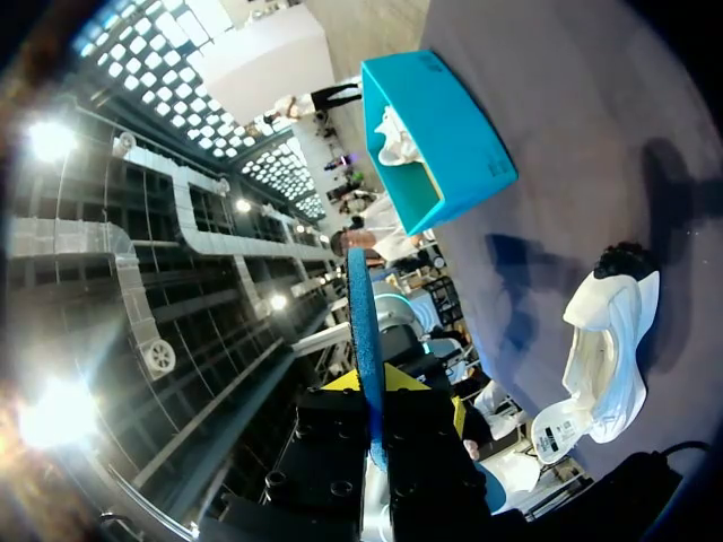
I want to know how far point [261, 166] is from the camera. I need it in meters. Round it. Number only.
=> 6.29
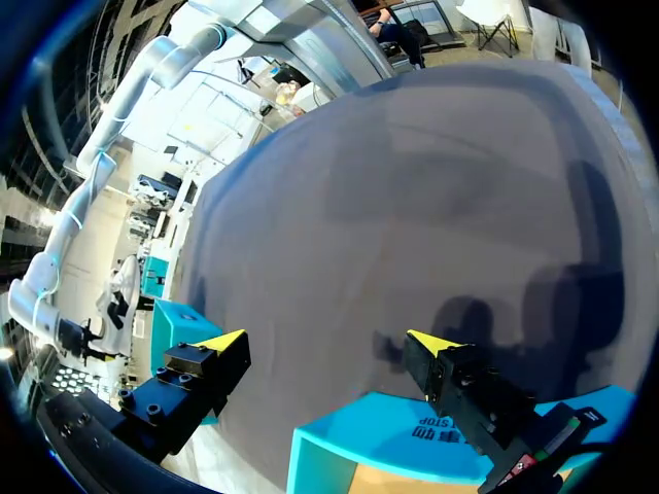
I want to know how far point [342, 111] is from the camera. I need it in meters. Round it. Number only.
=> 0.46
